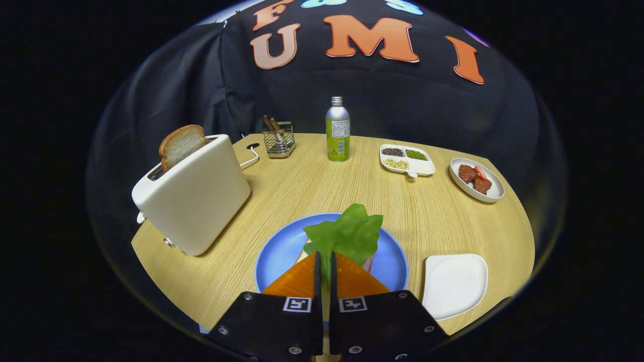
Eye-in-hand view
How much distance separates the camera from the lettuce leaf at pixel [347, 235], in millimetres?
About 157 mm.
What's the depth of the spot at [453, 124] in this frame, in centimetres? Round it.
That's 49 cm.
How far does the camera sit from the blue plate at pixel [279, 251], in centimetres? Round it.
Maybe 22 cm.
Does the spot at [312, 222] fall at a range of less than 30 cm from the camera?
yes
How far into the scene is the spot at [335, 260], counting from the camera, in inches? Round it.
Estimated at 5 in.
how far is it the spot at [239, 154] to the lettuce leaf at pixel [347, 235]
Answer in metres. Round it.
Looks like 0.57 m.
